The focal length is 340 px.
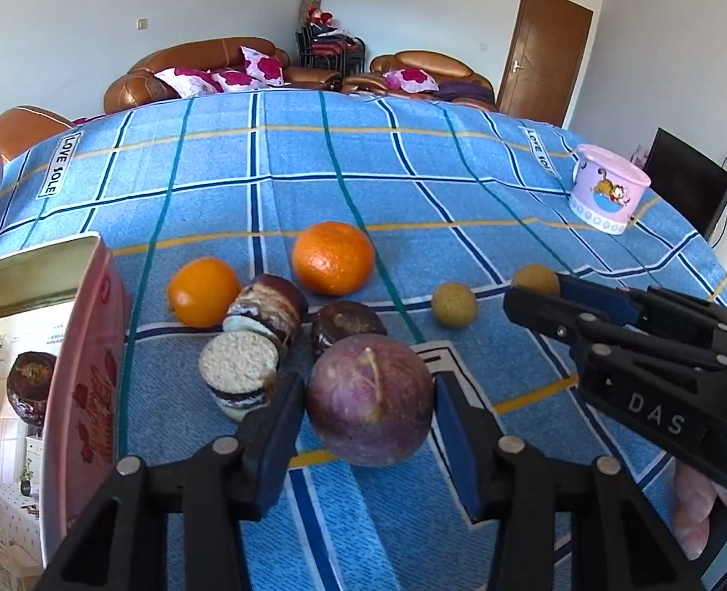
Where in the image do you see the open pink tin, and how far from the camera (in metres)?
[93, 359], 0.111 metres

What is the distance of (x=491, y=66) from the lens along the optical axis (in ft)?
10.206

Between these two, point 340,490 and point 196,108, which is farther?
point 196,108

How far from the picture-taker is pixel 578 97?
302.5 cm

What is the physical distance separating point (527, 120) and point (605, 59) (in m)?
3.886

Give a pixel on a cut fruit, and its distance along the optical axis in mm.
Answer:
[238, 367], 122 mm

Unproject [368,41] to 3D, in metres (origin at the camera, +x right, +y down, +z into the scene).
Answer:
(0.048, -3.052, 3.256)

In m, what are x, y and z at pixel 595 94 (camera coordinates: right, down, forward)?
(2.636, -2.300, 2.679)

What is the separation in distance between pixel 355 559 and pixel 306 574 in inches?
0.74

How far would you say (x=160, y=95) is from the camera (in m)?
1.594

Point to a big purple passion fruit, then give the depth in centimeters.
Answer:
(370, 406), 9.9 centimeters

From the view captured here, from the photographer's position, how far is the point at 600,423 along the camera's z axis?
0.147 meters

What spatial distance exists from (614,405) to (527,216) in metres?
0.266

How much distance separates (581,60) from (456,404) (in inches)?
182.34

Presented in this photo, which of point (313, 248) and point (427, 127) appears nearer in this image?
point (313, 248)

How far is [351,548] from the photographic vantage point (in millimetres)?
99

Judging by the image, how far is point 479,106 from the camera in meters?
2.776

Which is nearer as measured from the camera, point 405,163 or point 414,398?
point 414,398

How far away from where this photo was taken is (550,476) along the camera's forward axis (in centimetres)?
6.1

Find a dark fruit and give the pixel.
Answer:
(30,387)

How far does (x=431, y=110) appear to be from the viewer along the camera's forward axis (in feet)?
1.237
